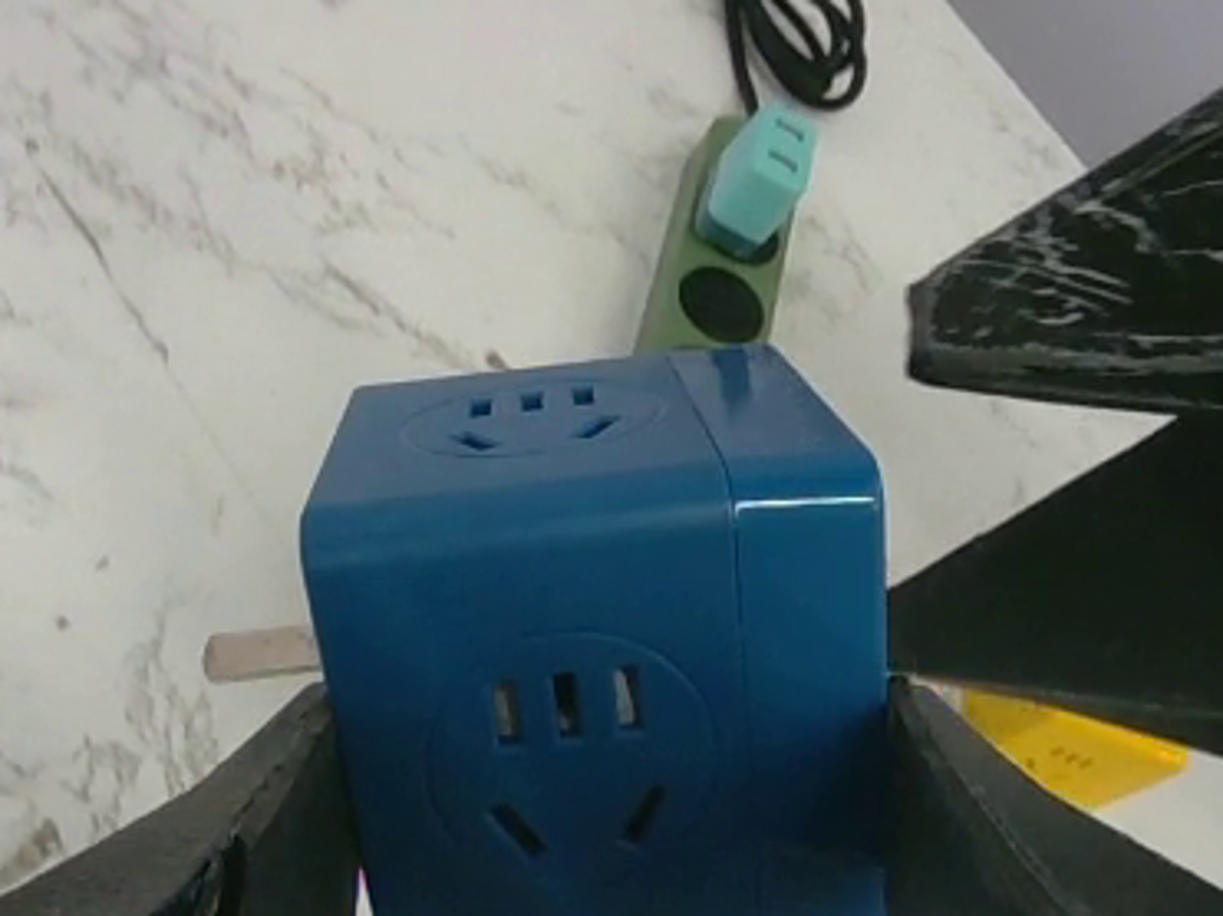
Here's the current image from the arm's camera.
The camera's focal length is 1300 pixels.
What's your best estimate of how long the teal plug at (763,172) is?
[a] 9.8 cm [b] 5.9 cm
b
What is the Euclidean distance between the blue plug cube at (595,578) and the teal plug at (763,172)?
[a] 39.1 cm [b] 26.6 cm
a
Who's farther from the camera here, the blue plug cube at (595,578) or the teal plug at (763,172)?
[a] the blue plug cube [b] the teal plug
b
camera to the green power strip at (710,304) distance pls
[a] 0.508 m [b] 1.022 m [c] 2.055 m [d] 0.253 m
a
